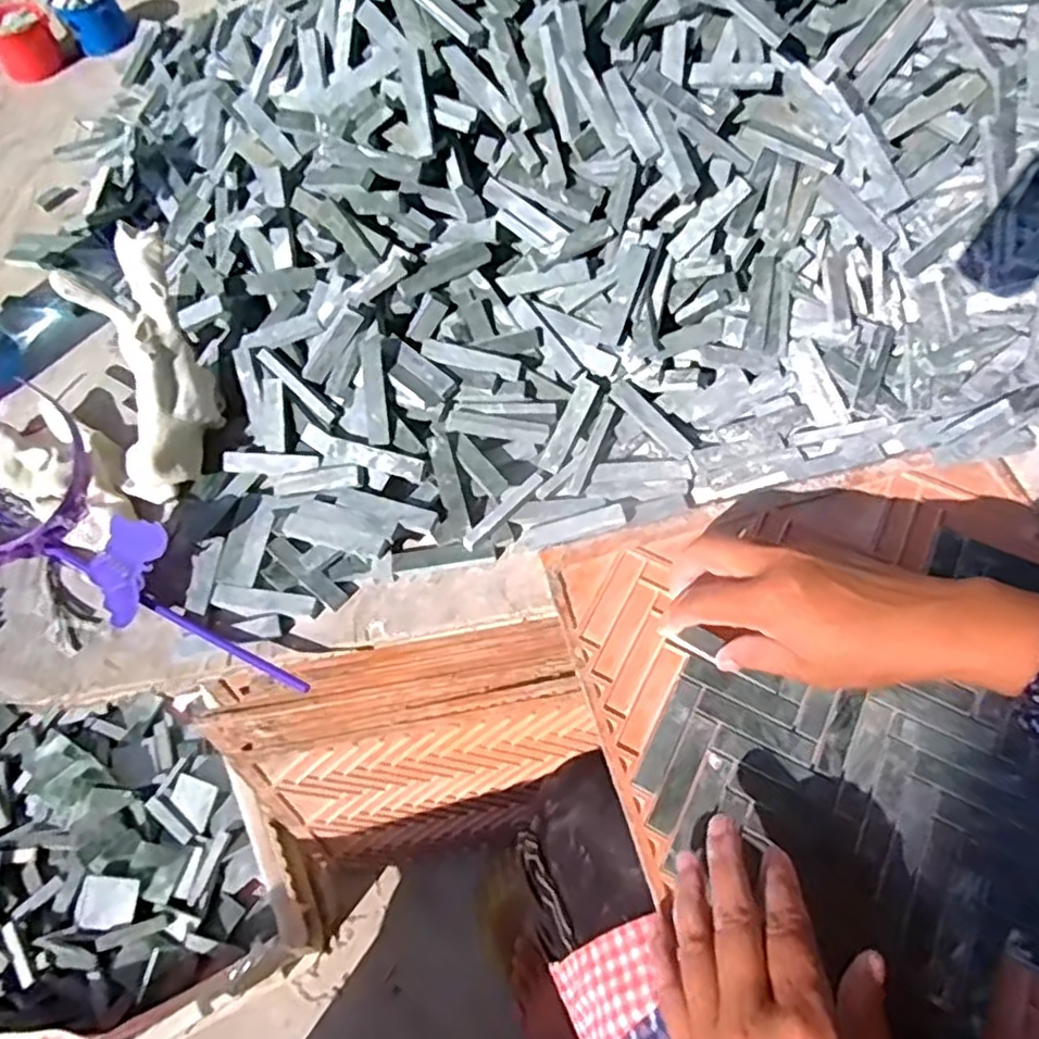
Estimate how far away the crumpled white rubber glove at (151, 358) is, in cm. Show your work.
Edge pixels: (113, 240), (199, 473)
Actual size ≈ 15.1 cm
Size in the image = √((199 − 113)² + (473 − 240)²) = 248 px
Focal length ≈ 740 px
Depth = focal length × actual size ÷ size in the image = 740 × 15.1 ÷ 248 = 45.1 cm
